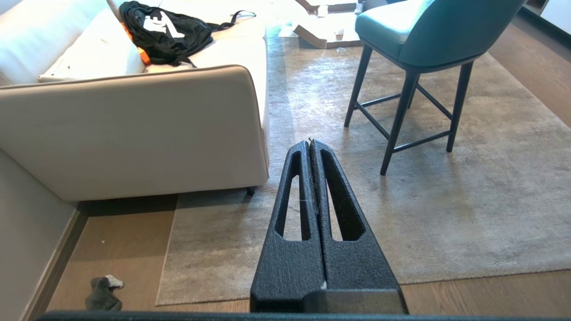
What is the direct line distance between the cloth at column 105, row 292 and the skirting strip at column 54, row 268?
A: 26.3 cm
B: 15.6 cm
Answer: A
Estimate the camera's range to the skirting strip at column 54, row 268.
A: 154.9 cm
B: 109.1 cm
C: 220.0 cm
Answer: B
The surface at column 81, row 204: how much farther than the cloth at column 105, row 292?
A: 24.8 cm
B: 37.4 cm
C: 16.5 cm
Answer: A
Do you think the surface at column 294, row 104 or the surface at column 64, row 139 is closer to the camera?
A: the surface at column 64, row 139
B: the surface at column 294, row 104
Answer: A
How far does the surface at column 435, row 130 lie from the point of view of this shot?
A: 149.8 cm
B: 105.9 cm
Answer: A
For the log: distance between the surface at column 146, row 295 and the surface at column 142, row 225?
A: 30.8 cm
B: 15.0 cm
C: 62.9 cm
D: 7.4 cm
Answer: A
